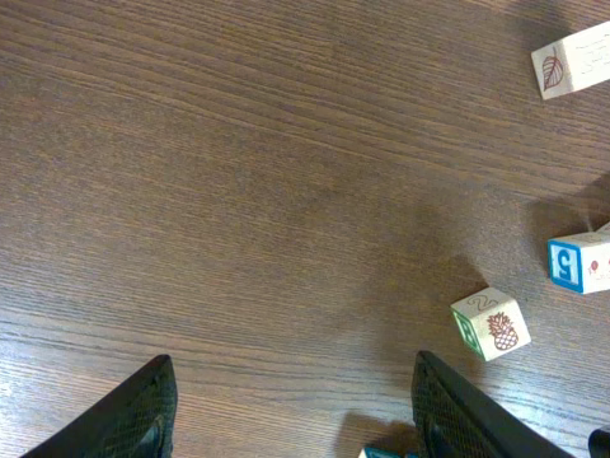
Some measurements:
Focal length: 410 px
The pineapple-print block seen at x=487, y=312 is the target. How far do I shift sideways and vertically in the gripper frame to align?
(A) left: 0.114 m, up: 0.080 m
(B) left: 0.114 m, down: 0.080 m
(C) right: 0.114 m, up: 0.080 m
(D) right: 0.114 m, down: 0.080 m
D
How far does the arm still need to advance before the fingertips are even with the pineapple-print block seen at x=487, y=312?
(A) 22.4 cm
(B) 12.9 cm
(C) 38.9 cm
B
